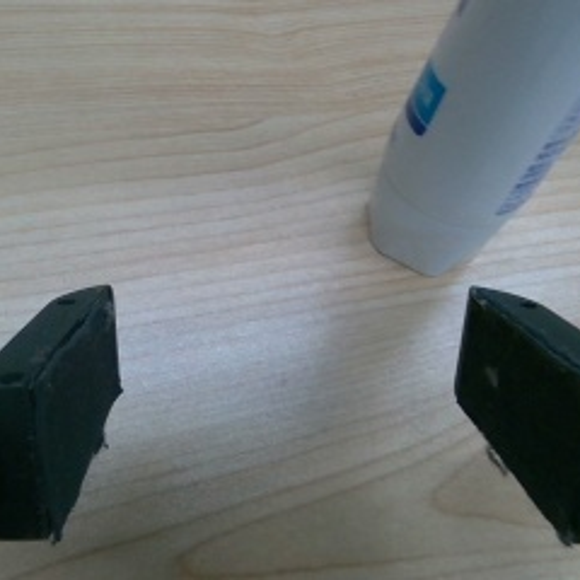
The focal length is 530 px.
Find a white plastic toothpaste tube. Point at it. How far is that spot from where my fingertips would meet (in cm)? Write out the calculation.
Where the fingertips would meet: pixel (284, 325), depth ≈ 11.4 cm
White plastic toothpaste tube: pixel (528, 54), depth ≈ 9.6 cm
Forward = object depth − fingertip depth = 9.6 − 11.4 = -1.8 cm
Right of the fingertips ≈ 4.3 cm
Down from the fingertips ≈ -5.1 cm
Total distance = √(forward² + right² + down²) = √((-1.8)² + 4.3² + (-5.1)²) = 6.9 cm
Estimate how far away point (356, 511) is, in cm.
11.9
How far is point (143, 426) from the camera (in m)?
0.125
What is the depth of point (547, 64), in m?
0.094
